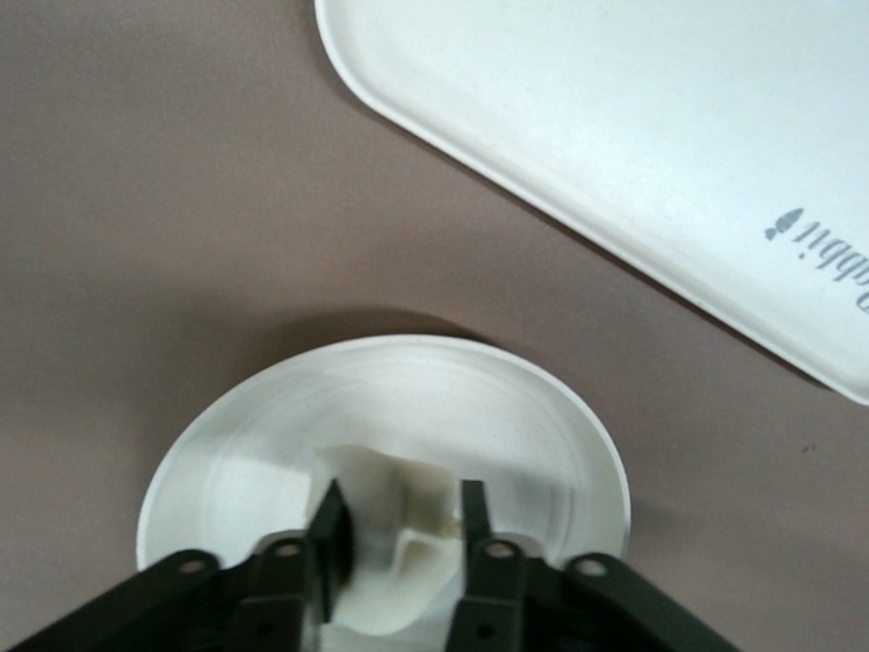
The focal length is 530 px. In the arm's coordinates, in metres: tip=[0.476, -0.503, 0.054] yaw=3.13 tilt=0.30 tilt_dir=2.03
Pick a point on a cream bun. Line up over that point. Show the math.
Cream bun: pixel (406, 545)
Where the gripper would land: (405, 530)
Gap right in the image ~ -0.001 m
Gap up in the image ~ 0.015 m, after correcting for the viewing angle (in raw pixels, the point is below the landing spot)
Image right, in the arm's axes = (cos(yaw), sin(yaw)) = (cos(3.13), sin(3.13)) = (-1.000, 0.012)
Image up, in the arm's axes = (-sin(yaw), cos(yaw)) = (-0.012, -1.000)
Move = gap right * image right + gap up * image up = -0.001 * (-1.000, 0.012) + 0.015 * (-0.012, -1.000) = (0.001, -0.015) m
Goal = tip + move = (0.476, -0.503) + (0.001, -0.015) = (0.477, -0.518) m
Length of the move = sqrt(0.001**2 + (-0.015)**2) = 0.015 m
Lined up already (within 0.02 m)? 0.015 < 0.02, so yes
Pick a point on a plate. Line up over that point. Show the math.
Plate: pixel (408, 408)
Where the gripper would land: (405, 530)
Gap right in the image ~ 0.005 m
Gap up in the image ~ 0.017 m
Image right, in the arm's axes = (cos(yaw), sin(yaw)) = (cos(3.13), sin(3.13)) = (-1.000, 0.012)
Image up, in the arm's axes = (-sin(yaw), cos(yaw)) = (-0.012, -1.000)
Move = gap right * image right + gap up * image up = 0.005 * (-1.000, 0.012) + 0.017 * (-0.012, -1.000) = (-0.005, -0.017) m
Goal = tip + move = (0.476, -0.503) + (-0.005, -0.017) = (0.471, -0.520) m
Length of the move = sqrt((-0.005)**2 + (-0.017)**2) = 0.018 m
Lined up already (within 0.02 m)? 0.018 < 0.02, so yes
